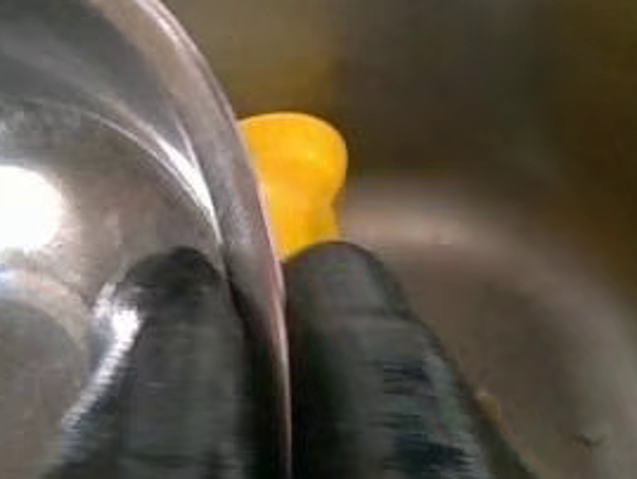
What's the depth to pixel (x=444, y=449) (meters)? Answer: I'd estimate 0.07 m.
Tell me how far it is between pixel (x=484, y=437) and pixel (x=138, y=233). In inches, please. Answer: That's roughly 3 in.
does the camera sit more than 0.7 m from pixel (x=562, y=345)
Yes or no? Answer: No.
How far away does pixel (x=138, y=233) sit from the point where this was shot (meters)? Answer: The depth is 0.14 m.
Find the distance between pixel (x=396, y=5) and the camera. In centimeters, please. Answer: Depth: 30 cm.
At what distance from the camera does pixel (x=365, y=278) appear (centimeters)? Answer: 9 cm from the camera.
